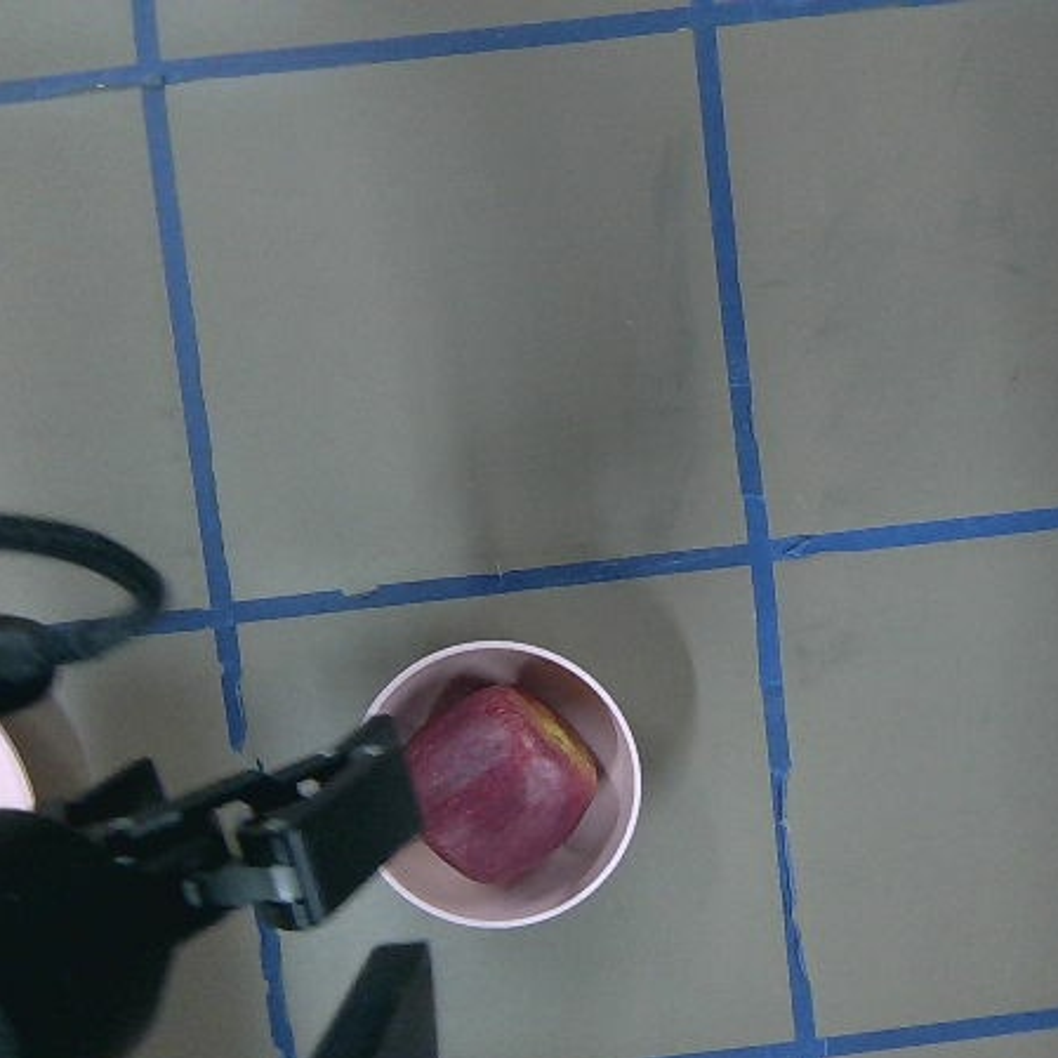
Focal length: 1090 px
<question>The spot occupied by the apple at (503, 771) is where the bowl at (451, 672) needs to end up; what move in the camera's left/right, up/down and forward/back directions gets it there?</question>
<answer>right: 2.7 cm, down: 3.9 cm, back: 2.4 cm</answer>
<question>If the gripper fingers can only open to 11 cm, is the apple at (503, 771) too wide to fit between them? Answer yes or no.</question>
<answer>no</answer>
